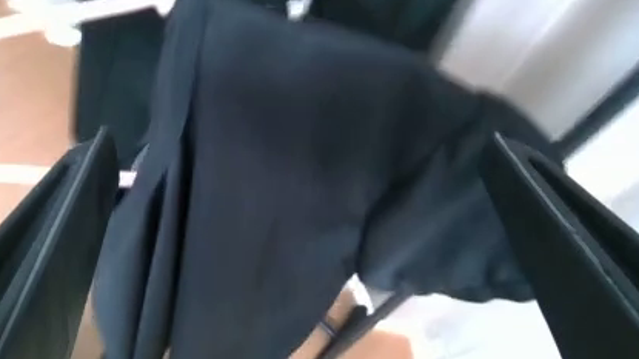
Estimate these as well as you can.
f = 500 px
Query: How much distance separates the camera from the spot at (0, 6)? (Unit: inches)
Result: The camera is 54.0 in from the spot at (0, 6).
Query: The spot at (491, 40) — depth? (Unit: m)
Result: Around 0.659 m.
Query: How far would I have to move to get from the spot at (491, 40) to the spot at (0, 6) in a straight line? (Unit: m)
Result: Around 1.416 m.
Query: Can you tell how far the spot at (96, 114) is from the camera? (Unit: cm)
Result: The depth is 69.6 cm.
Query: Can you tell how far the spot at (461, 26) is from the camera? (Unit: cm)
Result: Maybe 66.3 cm.
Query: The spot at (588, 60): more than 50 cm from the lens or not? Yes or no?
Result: Yes.
